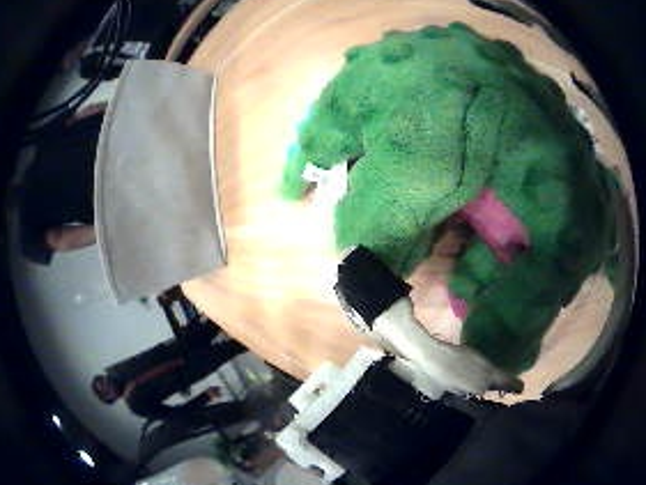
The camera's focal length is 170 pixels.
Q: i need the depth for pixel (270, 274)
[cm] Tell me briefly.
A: Depth: 18.8 cm.
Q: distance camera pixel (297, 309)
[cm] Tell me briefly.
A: Roughly 17.6 cm from the viewpoint.
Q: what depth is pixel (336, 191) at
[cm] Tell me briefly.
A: Roughly 9.5 cm from the viewpoint.
